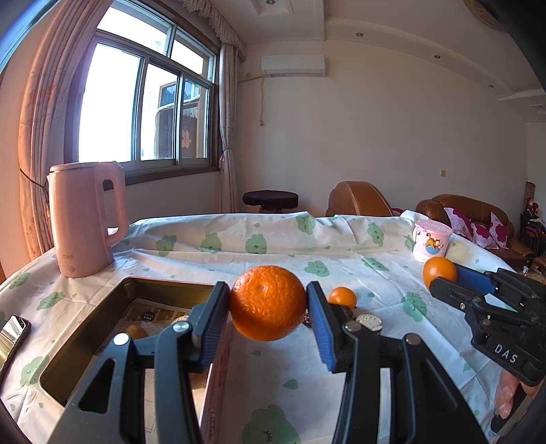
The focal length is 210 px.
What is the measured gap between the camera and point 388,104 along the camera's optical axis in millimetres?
1902

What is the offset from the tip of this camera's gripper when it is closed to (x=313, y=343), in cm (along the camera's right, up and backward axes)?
(5.1, -8.6, -7.3)

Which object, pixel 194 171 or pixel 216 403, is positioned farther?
pixel 194 171

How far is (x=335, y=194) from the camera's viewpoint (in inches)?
72.59

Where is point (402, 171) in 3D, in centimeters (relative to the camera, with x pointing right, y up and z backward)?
(170.6, 77.9, -213.3)

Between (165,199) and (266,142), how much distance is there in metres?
1.49

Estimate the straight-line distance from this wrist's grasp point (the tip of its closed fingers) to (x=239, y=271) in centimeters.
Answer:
22.9

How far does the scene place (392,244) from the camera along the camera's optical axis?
44.6cm

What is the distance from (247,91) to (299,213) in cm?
251.8

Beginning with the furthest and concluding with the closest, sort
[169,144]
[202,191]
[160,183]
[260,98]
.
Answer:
[260,98] > [202,191] > [169,144] > [160,183]

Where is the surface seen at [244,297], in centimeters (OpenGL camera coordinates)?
(-1.2, -3.4, -10.7)

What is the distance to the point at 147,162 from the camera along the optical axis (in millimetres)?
1308

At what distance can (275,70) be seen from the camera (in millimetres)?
2002

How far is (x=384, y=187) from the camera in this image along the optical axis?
225.8cm

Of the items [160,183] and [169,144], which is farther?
[169,144]

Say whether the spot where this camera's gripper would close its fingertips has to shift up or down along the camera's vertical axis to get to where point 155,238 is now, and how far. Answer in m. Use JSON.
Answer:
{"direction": "up", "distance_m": 0.025}

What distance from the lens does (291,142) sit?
2.35 metres

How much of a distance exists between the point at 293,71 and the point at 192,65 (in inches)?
47.42

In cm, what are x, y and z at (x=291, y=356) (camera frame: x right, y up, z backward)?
(2.5, -12.5, -18.7)

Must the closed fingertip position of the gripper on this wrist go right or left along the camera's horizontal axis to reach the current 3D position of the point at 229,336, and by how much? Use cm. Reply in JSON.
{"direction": "left", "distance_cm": 3.8}

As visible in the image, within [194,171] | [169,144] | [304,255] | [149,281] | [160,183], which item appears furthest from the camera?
[194,171]

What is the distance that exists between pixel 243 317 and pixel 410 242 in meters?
0.52

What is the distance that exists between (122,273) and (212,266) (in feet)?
0.57

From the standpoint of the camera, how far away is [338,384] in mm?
148

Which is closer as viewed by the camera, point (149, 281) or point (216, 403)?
point (216, 403)

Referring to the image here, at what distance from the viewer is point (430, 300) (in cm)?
24.6

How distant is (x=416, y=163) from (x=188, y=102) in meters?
2.76
